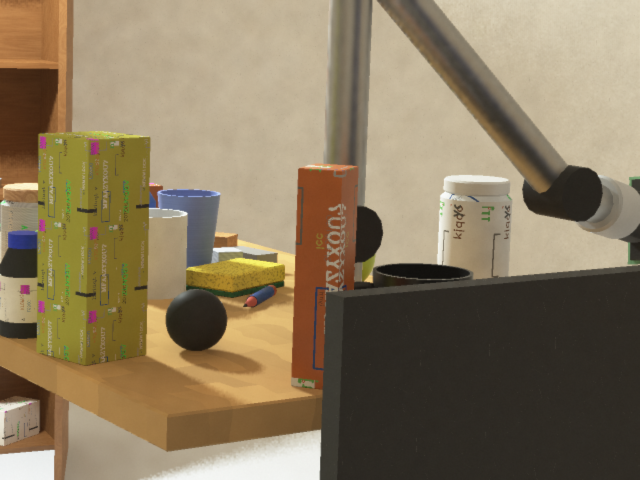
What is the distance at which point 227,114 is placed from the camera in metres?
3.998

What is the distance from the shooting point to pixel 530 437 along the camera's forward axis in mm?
1128

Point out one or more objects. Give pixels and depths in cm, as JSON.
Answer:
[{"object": "sponge", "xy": [235, 277], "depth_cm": 174.2}, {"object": "bottle", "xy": [19, 286], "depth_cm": 149.4}]

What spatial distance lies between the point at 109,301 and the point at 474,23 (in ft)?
9.724

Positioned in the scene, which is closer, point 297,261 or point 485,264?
point 297,261

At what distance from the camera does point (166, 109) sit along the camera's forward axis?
12.895ft

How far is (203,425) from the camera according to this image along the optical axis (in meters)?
1.265

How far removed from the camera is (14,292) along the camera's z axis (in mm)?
1495

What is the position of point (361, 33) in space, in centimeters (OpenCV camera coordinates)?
(3.8, -18.8, 146.7)

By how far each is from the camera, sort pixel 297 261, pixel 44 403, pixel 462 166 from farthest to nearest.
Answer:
pixel 462 166, pixel 44 403, pixel 297 261

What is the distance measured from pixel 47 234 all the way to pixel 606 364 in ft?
1.725

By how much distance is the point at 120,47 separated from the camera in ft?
12.664

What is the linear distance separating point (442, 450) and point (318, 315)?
0.911 feet

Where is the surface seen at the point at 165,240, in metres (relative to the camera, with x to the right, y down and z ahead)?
(-0.165, 0.001, 1.714)

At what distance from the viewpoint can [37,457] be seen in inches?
130.31

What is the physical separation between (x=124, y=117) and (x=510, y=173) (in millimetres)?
1101

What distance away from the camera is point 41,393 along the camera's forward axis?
11.459 ft

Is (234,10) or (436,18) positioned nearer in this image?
(436,18)
